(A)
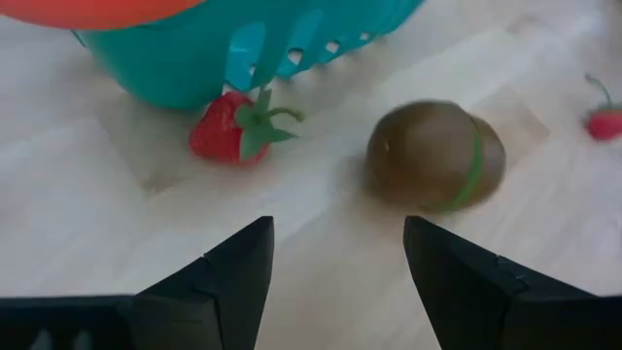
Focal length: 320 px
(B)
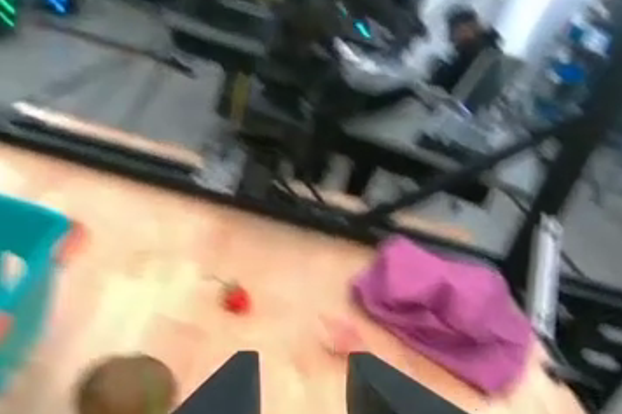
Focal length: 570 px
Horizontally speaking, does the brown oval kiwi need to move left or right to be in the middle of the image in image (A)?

Left.

